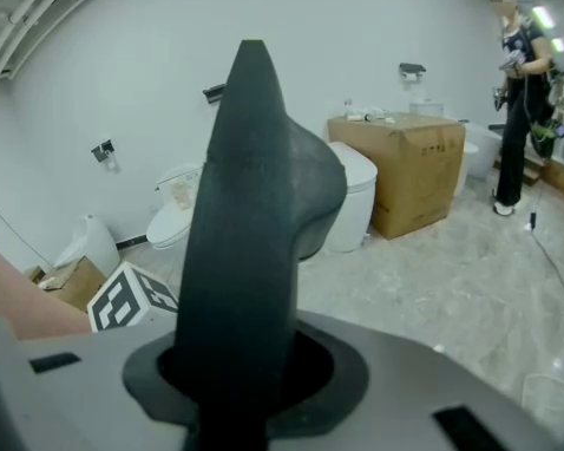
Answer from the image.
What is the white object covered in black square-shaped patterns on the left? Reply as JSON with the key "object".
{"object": "cube with fiducial markers"}
Estimate the camera's range to point (273, 254). Give it in cm. A rough figure will do. Just the number.
6
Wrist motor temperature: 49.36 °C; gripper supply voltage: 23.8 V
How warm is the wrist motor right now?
The wrist motor is at 49.36 °C.
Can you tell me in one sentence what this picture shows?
A dark pointed gripper part fills the foreground of a white-walled room with several toilets, cardboard boxes and a person standing at the right.
Checking: how far is the spot seen at (242, 242) from my camera right now in cm? A rough figure will do. Just the number.
6
Let me know the depth of point (284, 73). Give it in cm. A rough figure will do. Just the number.
106
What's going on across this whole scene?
The view is a wide-angle look into a bright room with pale walls and a shiny, marble-like floor, where toilets and cardboard boxes stand along the wall. Dark fittings are mounted on the wall, and a person in dark clothes stands at the right holding something. A large black pointed part of the gripper blocks the middle of the view.
